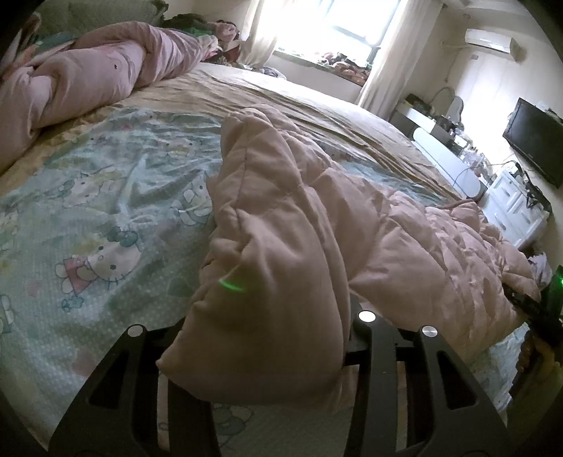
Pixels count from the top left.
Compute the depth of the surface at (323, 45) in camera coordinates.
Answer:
2.24 metres.
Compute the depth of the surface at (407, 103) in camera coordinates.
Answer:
2.14 metres.
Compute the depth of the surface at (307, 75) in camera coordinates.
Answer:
2.21 metres.
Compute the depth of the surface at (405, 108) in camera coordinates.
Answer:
2.15 metres.
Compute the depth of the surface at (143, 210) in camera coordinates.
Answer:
0.24 metres.
